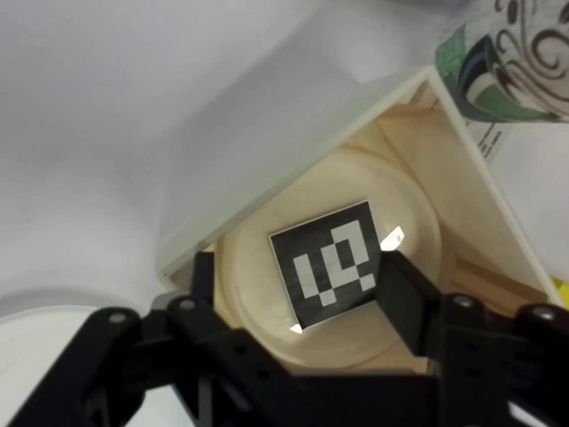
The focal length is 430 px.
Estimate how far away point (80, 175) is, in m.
0.215
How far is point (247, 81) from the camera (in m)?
0.218
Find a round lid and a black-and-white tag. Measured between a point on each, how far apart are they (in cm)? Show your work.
Round lid: pixel (352, 178), depth ~ 23.1 cm
Black-and-white tag: pixel (326, 249), depth ~ 23.7 cm
Offset in the image plane ~ 4.0 cm
Depth offset = 23.7 - 23.1 = 0.6 cm
Total distance = sqrt(offset in the image plane**2 + depth offset**2) = sqrt(4.0**2 + 0.6**2) = 4.0 cm
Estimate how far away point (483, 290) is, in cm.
23.3
